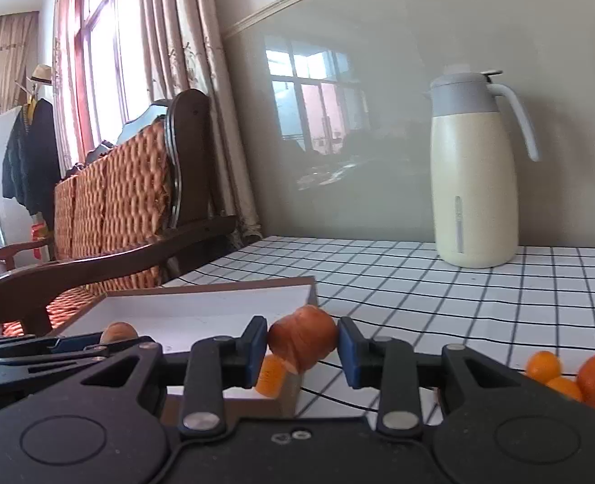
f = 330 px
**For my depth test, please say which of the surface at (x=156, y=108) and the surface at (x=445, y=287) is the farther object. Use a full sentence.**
Measured from the camera, the farther of the surface at (x=156, y=108) and the surface at (x=445, y=287) is the surface at (x=156, y=108).

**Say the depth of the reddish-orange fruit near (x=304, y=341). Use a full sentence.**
The distance from the camera to the reddish-orange fruit near (x=304, y=341) is 12.3 centimetres.

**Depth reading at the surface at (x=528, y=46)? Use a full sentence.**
The surface at (x=528, y=46) appears at a camera distance of 38.3 centimetres.

